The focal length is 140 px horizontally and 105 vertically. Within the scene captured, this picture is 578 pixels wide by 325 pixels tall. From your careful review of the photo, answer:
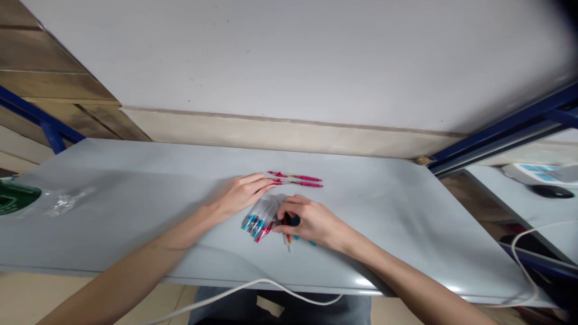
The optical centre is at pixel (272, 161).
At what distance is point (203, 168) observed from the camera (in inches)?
15.37

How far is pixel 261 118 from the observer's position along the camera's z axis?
38.1cm

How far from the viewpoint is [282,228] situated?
0.260 meters

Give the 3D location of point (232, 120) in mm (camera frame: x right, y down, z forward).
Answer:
(-109, -149, 388)

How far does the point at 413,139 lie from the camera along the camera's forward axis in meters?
0.394

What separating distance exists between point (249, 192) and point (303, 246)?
170 mm

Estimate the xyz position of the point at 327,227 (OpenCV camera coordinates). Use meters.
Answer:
(0.086, 0.135, 0.222)

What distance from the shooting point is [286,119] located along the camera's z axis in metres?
0.384

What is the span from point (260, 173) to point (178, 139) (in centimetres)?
35.1

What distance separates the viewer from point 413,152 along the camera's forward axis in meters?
0.438

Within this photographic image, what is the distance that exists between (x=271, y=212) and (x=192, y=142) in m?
0.379

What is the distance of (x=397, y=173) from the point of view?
0.426m

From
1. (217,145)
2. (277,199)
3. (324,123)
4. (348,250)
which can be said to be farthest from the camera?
(217,145)

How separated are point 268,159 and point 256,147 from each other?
0.240 ft

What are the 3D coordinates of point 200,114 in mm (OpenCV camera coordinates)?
(-189, -168, 379)

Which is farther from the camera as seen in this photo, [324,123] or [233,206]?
[324,123]

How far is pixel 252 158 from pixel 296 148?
14.7 cm

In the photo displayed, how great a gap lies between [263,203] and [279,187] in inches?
2.48

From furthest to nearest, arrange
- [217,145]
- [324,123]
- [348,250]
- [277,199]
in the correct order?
[217,145] → [324,123] → [277,199] → [348,250]

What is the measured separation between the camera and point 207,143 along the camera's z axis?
463 mm

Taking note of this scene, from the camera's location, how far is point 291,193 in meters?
0.354
